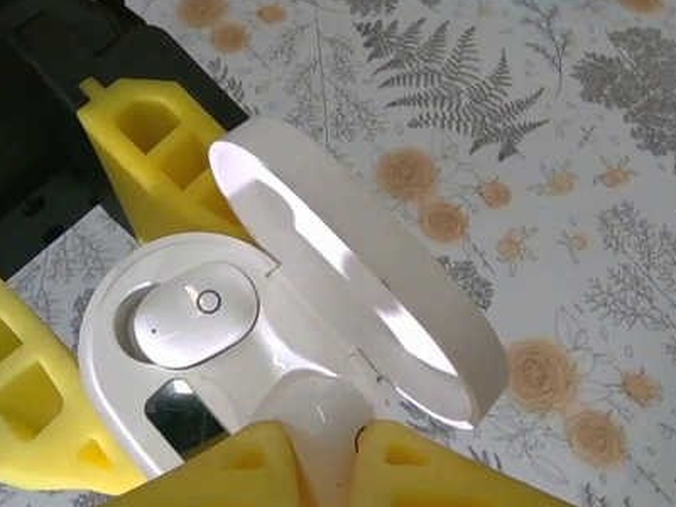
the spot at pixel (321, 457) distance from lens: 8.8 centimeters.
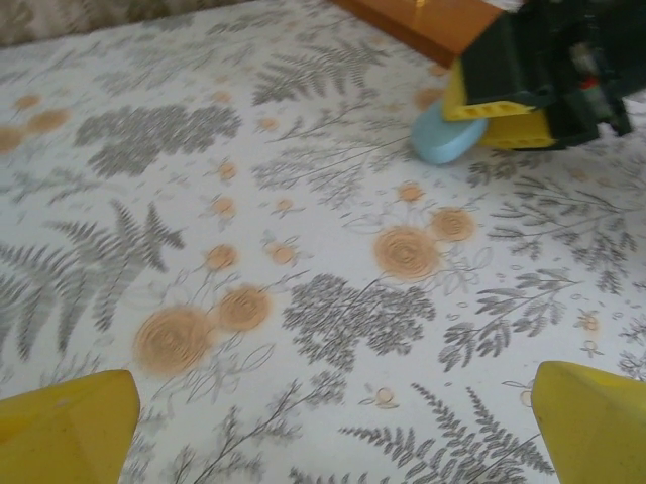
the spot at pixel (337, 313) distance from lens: 22.5 centimeters.
